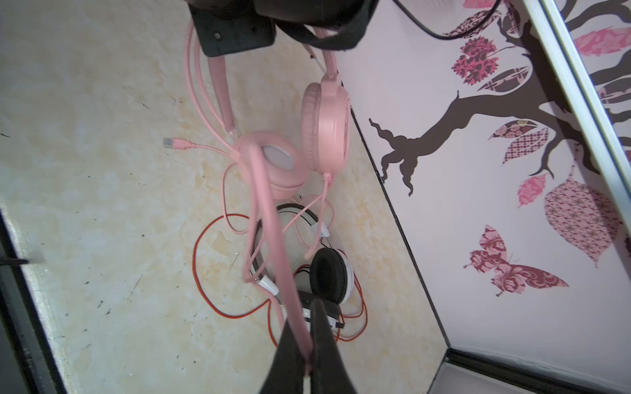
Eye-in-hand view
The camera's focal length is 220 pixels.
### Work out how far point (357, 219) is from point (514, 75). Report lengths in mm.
431

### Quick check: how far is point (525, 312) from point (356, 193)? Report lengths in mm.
498

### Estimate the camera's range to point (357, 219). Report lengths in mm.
588

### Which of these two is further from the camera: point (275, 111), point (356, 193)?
point (356, 193)

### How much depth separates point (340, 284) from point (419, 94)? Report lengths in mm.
190

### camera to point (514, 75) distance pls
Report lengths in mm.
444

